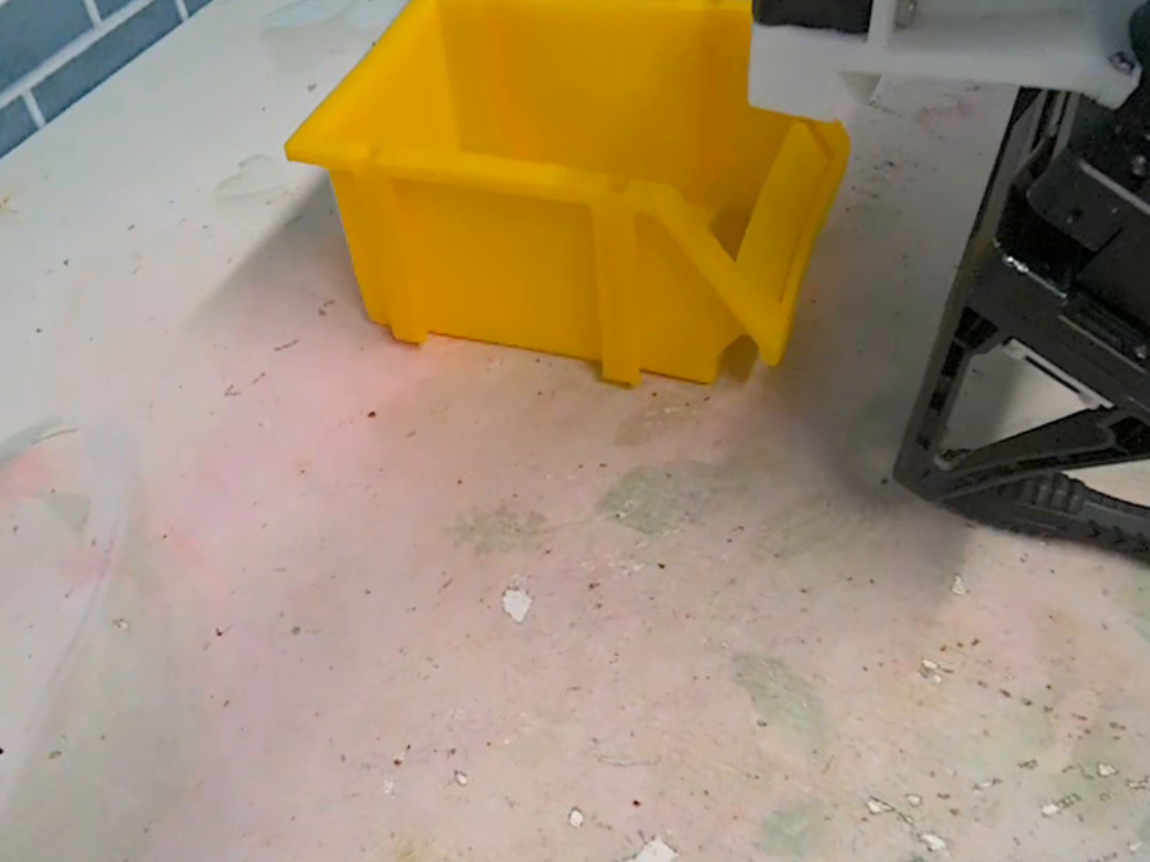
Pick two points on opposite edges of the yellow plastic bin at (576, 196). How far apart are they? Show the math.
Physical size ≈ 18.3 cm
Opposite edges: (331, 174), (832, 198)
Apparent size = √((832 - 331)² + (198 - 174)²) = 502 px
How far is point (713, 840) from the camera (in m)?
0.268
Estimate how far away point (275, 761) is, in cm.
29.7
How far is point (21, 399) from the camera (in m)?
0.410
